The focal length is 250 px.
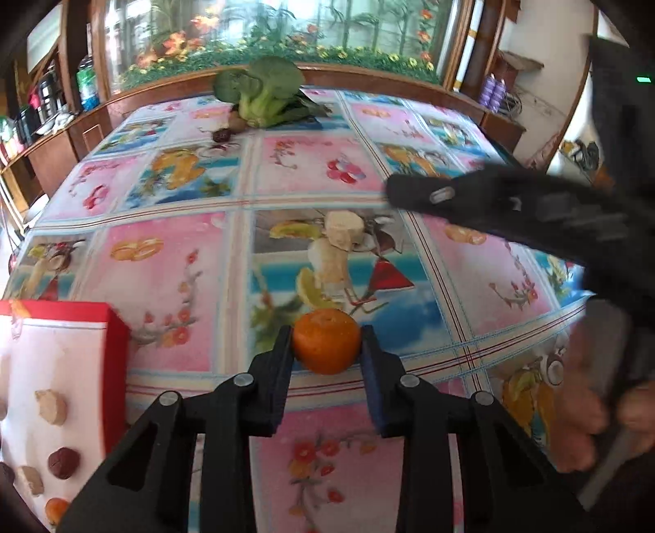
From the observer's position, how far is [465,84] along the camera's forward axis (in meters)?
1.016

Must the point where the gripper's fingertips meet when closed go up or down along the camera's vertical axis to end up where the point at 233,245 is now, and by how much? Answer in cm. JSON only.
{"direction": "up", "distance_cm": 5.2}

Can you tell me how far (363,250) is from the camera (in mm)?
176

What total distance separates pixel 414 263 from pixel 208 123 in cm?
33.7

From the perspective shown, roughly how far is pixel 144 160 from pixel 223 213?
0.174 metres

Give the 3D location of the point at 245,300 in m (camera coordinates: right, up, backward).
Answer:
(-0.047, -0.018, -0.143)

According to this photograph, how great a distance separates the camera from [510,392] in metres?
0.119

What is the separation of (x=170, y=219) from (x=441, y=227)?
9.02 inches

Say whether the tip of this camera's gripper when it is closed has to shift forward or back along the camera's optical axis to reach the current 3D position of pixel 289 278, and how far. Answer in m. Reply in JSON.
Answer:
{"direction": "forward", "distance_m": 0.025}

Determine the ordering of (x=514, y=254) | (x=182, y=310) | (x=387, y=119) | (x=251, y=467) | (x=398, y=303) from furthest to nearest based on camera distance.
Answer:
(x=387, y=119), (x=514, y=254), (x=398, y=303), (x=182, y=310), (x=251, y=467)

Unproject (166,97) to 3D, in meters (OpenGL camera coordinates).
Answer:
(-0.707, 0.767, -0.754)

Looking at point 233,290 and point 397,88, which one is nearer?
point 233,290

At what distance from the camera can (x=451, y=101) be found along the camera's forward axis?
98.3 centimetres

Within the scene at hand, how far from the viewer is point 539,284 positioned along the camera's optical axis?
181 millimetres

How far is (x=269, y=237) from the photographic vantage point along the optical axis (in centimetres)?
17.4

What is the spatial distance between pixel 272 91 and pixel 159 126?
0.207 meters

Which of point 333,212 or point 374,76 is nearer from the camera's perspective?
point 333,212

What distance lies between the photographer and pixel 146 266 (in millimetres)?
147

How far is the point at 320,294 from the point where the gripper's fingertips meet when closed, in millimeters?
29

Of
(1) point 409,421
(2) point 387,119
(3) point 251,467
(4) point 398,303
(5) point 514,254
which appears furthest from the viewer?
(2) point 387,119

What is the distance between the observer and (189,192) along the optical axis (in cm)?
19.6

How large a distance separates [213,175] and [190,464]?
231mm

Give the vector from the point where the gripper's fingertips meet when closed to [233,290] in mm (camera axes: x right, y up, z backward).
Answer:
(-55, 23, -15)

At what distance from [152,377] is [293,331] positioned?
0.285 ft

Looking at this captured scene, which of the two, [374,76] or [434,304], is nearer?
[434,304]

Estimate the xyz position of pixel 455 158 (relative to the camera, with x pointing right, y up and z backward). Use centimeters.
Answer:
(19.3, 16.4, -30.9)

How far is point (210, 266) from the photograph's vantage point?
154 millimetres
